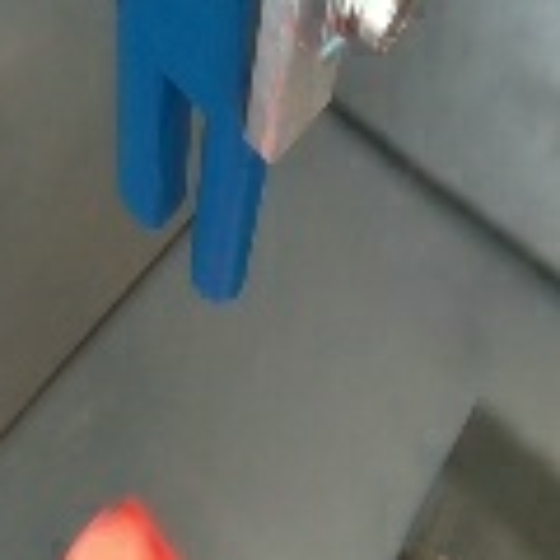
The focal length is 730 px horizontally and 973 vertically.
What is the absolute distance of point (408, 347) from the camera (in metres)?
0.513

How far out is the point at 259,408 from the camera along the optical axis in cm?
47.9

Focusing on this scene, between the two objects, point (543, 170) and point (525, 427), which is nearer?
point (525, 427)

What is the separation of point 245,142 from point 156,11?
0.027 m

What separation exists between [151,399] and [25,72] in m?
0.175

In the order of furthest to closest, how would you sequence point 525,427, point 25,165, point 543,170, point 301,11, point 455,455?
point 543,170
point 525,427
point 455,455
point 25,165
point 301,11

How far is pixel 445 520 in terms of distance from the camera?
1.505ft

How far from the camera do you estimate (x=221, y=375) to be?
484 mm

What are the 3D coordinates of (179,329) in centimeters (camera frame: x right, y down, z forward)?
(-6.8, 2.4, 49.4)

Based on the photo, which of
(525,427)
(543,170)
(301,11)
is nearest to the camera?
(301,11)

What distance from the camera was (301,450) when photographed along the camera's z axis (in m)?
0.472

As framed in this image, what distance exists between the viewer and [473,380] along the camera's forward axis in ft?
1.670

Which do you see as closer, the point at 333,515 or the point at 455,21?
the point at 333,515

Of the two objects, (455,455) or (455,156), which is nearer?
(455,455)

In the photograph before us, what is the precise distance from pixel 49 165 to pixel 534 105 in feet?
1.107

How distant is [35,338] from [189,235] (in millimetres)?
129

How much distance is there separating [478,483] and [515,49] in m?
0.232

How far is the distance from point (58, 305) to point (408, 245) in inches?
9.89

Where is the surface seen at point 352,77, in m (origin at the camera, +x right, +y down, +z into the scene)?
(0.056, -0.120, 0.582)

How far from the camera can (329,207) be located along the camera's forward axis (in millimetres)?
555

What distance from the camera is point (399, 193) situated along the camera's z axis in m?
0.568

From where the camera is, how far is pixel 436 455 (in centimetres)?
48.4

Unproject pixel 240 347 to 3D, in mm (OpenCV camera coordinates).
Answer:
(-27, 33, 495)
